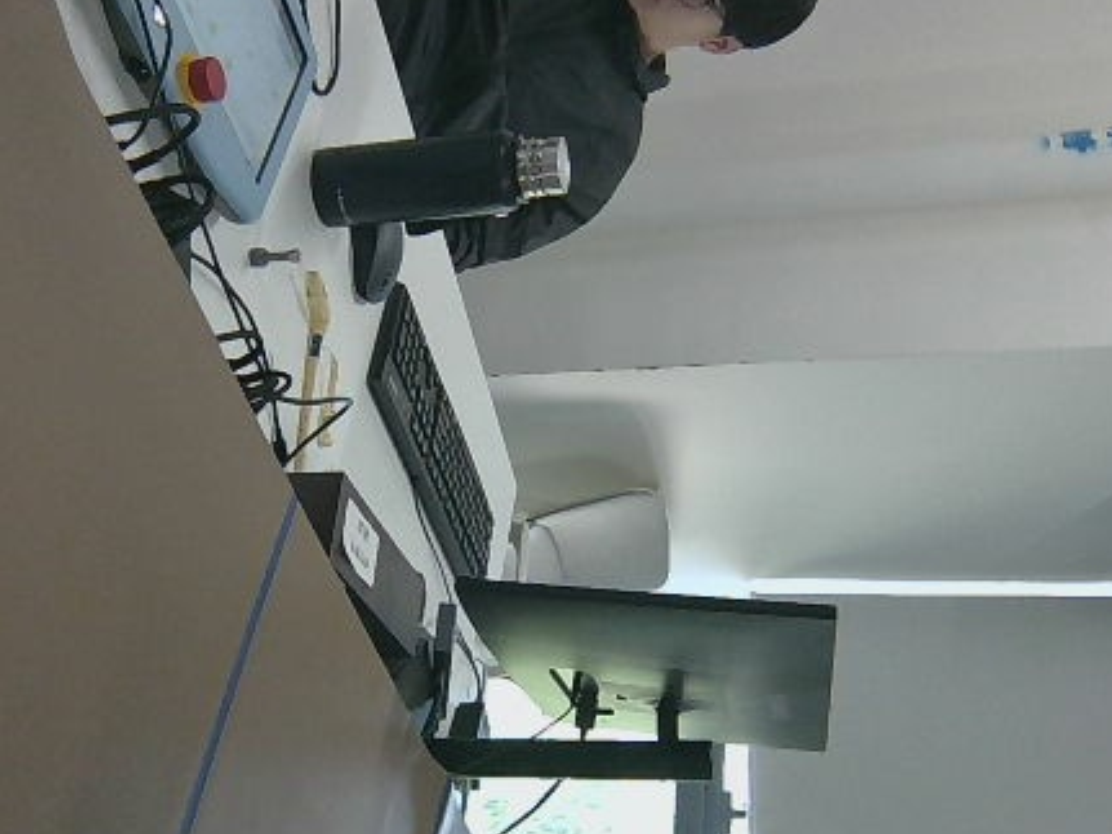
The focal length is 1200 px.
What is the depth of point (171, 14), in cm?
78.1
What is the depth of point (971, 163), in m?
2.266
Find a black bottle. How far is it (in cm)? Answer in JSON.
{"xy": [478, 174], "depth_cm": 103.9}
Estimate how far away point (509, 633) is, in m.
1.109
